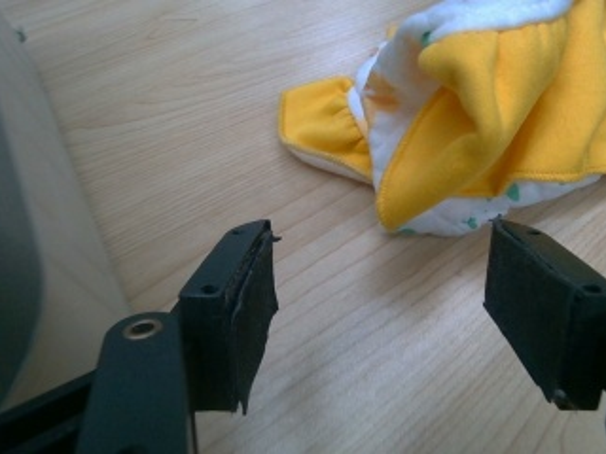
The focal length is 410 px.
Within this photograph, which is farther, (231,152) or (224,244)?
(231,152)

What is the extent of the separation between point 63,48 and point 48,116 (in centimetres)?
7.7

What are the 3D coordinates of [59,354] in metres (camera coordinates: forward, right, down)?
(0.072, -0.041, 0.021)

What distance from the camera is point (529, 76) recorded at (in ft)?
0.401

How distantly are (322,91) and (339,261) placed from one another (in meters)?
0.086

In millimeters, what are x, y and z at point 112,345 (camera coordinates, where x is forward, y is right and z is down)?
(65, -29, 18)

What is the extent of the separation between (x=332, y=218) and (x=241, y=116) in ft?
0.250

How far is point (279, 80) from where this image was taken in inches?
8.59

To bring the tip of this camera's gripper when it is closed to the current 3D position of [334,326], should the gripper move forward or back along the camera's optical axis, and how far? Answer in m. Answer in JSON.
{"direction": "forward", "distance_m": 0.034}

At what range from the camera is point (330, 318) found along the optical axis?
0.148 m

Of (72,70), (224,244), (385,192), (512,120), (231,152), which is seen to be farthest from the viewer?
(72,70)

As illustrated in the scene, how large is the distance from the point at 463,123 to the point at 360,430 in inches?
4.04

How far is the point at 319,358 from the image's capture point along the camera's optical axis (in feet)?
0.462

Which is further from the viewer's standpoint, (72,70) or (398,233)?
(72,70)

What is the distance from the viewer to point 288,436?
0.130 metres

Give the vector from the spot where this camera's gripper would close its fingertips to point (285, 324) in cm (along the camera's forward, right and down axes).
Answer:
(3.7, -2.6, 2.7)

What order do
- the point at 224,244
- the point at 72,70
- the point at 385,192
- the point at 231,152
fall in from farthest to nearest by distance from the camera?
1. the point at 72,70
2. the point at 231,152
3. the point at 385,192
4. the point at 224,244

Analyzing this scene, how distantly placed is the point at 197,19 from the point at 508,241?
0.779 ft

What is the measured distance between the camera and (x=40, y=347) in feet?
0.241

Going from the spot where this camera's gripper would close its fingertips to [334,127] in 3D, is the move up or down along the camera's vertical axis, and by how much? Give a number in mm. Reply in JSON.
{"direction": "up", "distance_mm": 51}

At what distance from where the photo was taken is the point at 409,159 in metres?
0.138

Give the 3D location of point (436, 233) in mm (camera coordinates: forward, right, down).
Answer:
(158, 53, 3)

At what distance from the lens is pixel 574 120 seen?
0.134 metres

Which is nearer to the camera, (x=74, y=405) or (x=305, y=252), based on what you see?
(x=74, y=405)

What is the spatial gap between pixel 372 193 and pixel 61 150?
137 mm

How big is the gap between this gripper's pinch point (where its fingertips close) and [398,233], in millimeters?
54

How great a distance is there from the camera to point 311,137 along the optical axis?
181 mm
